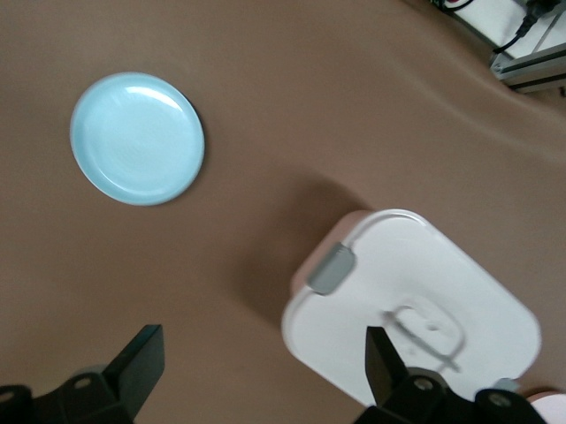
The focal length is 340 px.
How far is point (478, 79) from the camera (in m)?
0.539
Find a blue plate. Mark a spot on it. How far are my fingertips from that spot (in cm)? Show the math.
Where the fingertips would meet: at (264, 345), depth ≈ 16.4 cm
Blue plate: at (137, 139), depth ≈ 50.3 cm
Forward = object depth - fingertip depth = 50.3 - 16.4 = 33.9 cm
Right of the fingertips ≈ -20.8 cm
Down from the fingertips ≈ -17.5 cm
Total distance = sqrt(forward^2 + right^2 + down^2) = sqrt(33.9^2 + (-20.8)^2 + (-17.5)^2) = 43.5 cm
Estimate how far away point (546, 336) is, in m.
0.647
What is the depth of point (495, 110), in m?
0.551
